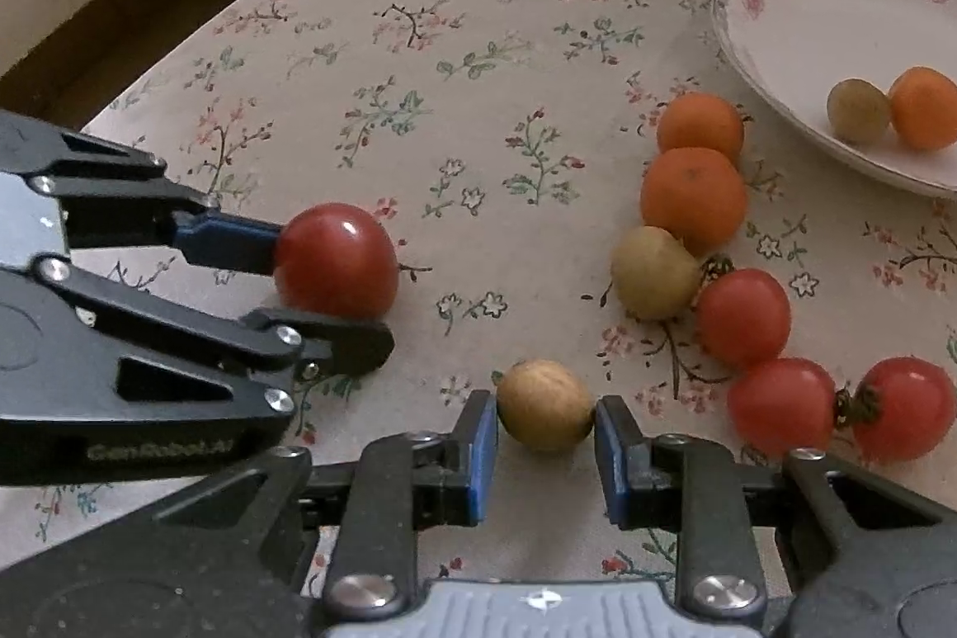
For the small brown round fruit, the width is 23 millimeters.
